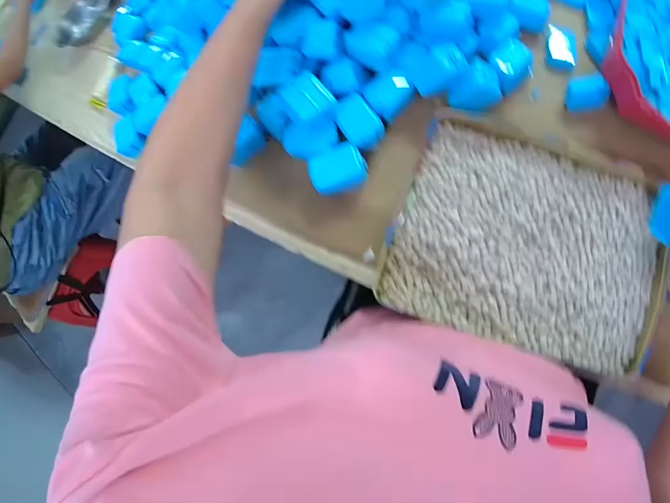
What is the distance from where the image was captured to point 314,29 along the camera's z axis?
16.48 inches

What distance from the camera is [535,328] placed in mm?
377

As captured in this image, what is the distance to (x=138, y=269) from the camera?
0.783 ft

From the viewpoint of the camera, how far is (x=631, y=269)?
0.369 metres

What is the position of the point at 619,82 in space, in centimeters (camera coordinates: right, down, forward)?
(32.9, -19.8, 36.3)

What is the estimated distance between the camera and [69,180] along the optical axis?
85.4 centimetres

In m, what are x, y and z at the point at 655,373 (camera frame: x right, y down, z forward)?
(0.396, 0.166, 0.383)

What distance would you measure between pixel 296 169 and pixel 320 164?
0.063 m

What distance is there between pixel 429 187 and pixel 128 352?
1.092 feet

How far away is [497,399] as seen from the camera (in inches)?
9.98

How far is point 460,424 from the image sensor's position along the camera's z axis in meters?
0.230

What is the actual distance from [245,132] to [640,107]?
46.4 cm

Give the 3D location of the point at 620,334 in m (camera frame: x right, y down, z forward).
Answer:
(0.307, 0.097, 0.361)

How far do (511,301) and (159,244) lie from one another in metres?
0.324

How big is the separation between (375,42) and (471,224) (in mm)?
233

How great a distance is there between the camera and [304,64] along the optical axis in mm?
465

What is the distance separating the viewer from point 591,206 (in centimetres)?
39.1
